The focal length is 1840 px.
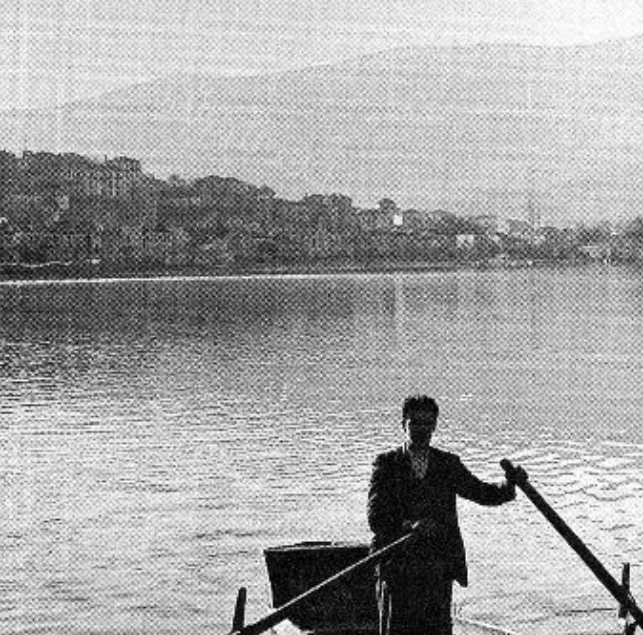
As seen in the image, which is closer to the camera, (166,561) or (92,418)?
(166,561)

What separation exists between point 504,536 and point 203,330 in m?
53.0

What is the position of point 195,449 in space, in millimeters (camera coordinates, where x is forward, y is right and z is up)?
(32799, -2236, -2350)

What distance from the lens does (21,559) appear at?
22.5m

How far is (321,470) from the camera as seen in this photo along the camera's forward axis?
29.8 meters

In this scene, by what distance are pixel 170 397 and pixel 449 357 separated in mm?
18077

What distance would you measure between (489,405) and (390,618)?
29.8m

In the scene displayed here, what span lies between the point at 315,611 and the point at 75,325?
214 ft

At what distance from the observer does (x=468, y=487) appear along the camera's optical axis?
503 inches

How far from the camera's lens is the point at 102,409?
134ft

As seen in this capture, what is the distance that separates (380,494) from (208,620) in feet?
20.5

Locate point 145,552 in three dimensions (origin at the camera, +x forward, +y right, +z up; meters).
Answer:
(22.77, -2.17, -2.91)

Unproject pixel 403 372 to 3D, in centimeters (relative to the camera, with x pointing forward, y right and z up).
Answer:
(5224, 234, -158)

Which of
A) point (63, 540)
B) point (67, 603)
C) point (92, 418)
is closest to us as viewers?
point (67, 603)

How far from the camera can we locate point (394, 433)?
35.5m

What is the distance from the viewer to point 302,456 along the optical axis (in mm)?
31626

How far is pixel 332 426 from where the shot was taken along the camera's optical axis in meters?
36.8

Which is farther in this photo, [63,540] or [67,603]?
[63,540]

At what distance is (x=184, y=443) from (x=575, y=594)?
15.3 metres

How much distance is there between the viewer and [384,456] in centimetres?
1275

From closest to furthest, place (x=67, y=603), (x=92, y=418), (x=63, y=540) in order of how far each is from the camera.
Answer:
1. (x=67, y=603)
2. (x=63, y=540)
3. (x=92, y=418)

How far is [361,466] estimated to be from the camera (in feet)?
100
